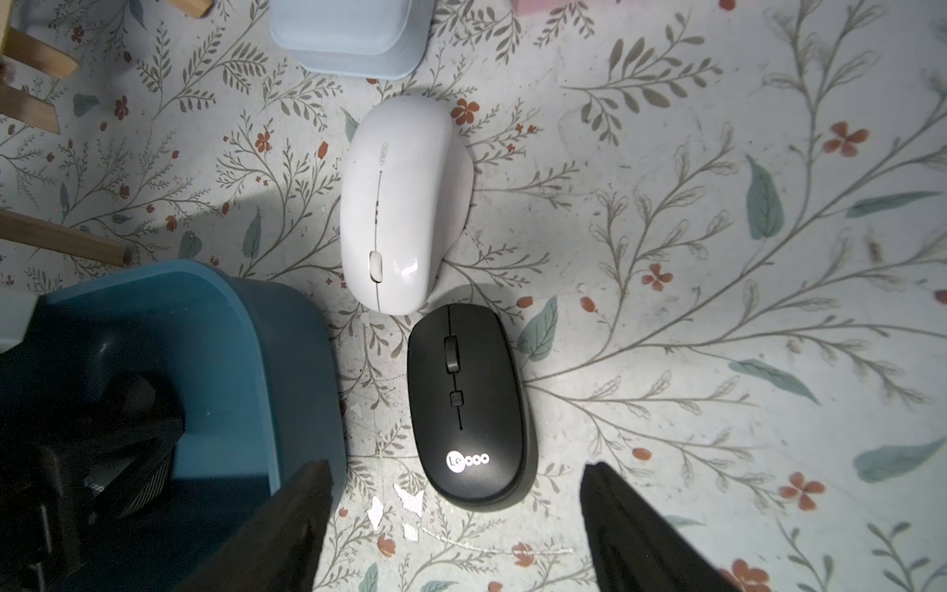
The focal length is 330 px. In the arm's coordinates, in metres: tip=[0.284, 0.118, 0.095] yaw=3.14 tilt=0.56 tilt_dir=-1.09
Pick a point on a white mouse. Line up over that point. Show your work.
White mouse: pixel (405, 205)
Going straight down, the gripper lands at: (497, 411)
Error right in the picture: about -0.045 m
Error up in the picture: about 0.091 m
Picture right, in the arm's axes = (cos(yaw), sin(yaw)) = (cos(3.14), sin(3.14)) = (-1.000, 0.002)
Picture up, in the arm's axes = (-sin(yaw), cos(yaw)) = (-0.002, -1.000)
Move = error right * picture right + error up * picture up = -0.045 * (-1.000, 0.002) + 0.091 * (-0.002, -1.000) = (0.045, -0.091) m
New position = tip + move = (0.284, 0.118) + (0.045, -0.091) = (0.329, 0.027) m
Distance to move = sqrt(0.045^2 + (-0.091)^2) = 0.102 m
Lined up before moving (within 0.02 m)? 0.102 >= 0.02, so no
